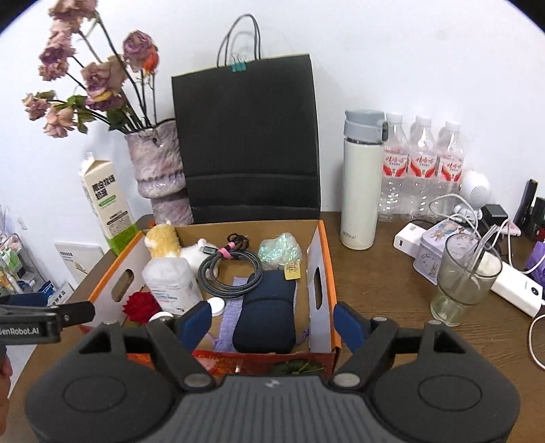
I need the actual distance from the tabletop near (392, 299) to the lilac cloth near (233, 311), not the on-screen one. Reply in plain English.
Approximately 9.0 in.
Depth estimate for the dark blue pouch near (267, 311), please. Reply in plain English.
11.6 in.
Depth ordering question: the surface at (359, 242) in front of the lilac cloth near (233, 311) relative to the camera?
no
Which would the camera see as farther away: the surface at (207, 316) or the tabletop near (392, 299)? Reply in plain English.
The tabletop near (392, 299), it's more distant.
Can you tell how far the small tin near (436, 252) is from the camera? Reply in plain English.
Depth: 12.7 in.
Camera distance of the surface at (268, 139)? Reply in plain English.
Its depth is about 15.1 in.
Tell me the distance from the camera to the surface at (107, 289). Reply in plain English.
About 12.6 in.
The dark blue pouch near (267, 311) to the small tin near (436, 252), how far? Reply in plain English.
Close to 10.3 in.
